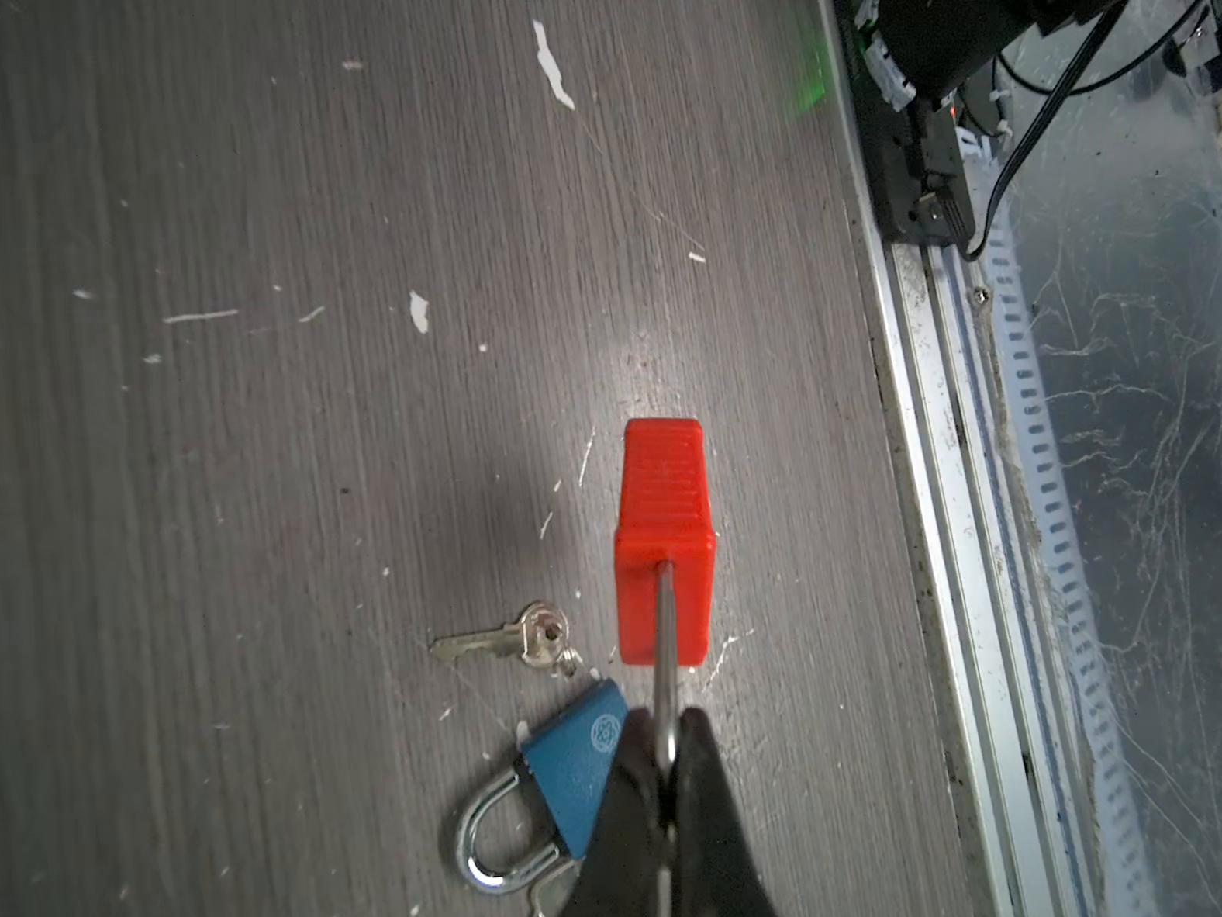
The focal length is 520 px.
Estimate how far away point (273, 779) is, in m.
0.142
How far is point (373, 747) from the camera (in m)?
0.152
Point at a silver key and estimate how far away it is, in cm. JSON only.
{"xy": [531, 638], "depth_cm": 17.5}
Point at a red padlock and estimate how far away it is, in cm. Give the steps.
Location: (666, 531)
Edges: (615, 540), (716, 543)
Size in the image = sqrt((716 - 615)^2 + (543 - 540)^2) = 101 px
Real size ≈ 2.0 cm
Depth = focal length * real size / size in the image = 520 * 2.0 / 101 = 10.3 cm
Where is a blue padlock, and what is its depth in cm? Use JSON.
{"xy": [567, 754], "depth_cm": 16.3}
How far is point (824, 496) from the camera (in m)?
0.241
